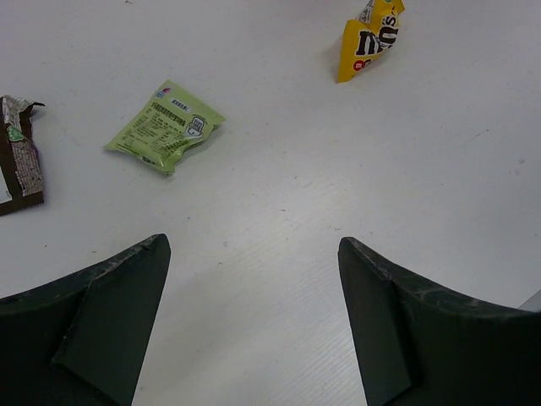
Would you mind estimating how wide the green pouch is? Give it in mm. Roughly is fine.
89
Distance of the yellow bag from the lens? Give it in mm. Roughly is fine.
353
I'd like to know the distance between the green pouch seen at (165, 127) and the yellow bag seen at (368, 42). Give it in mm. Roughly is fine.
235
